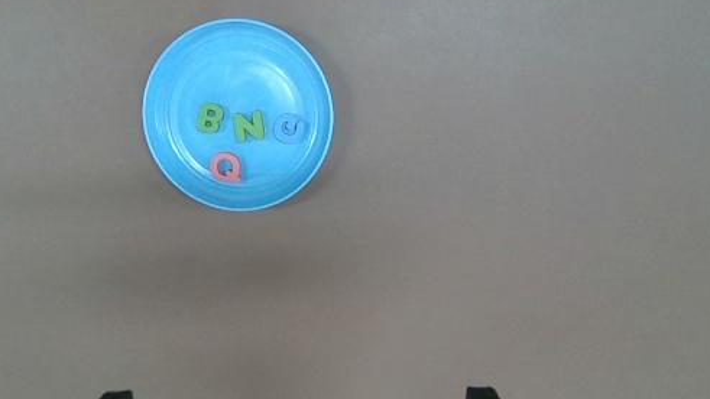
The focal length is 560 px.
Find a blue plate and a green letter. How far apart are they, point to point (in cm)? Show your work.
Blue plate: at (239, 109), depth ≈ 59.9 cm
Green letter: at (210, 113), depth ≈ 59.7 cm
Difference across the image ≈ 3.1 cm
Depth difference = 59.9 - 59.7 = 0.2 cm
Straight-line distance = sqrt(difference across the image^2 + depth difference^2) = sqrt(3.1^2 + 0.2^2) = 3.1 cm
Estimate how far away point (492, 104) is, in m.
0.59
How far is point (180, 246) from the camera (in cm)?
63.2
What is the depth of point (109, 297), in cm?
64.6
